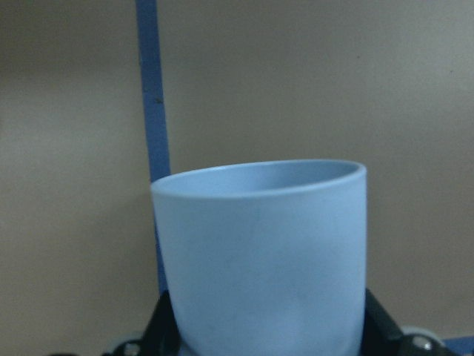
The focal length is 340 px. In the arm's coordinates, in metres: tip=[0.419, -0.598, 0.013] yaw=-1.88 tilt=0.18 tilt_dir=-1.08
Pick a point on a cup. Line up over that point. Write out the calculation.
Cup: pixel (262, 239)
Spot straight below the gripper: (264, 303)
Gap right in the image ~ -0.010 m
Gap up in the image ~ 0.039 m
Image right, in the arm's axes = (cos(yaw), sin(yaw)) = (cos(-1.88), sin(-1.88)) = (-0.304, -0.953)
Image up, in the arm's axes = (-sin(yaw), cos(yaw)) = (0.953, -0.304)
Move = gap right * image right + gap up * image up = -0.010 * (-0.304, -0.953) + 0.039 * (0.953, -0.304) = (0.040, -0.002) m
Target = tip + move = (0.419, -0.598) + (0.040, -0.002) = (0.459, -0.600) m
Length of the move = sqrt(0.040**2 + (-0.002)**2) = 0.040 m
Lined up before the move (within 0.02 m)? 0.040 >= 0.02, so no
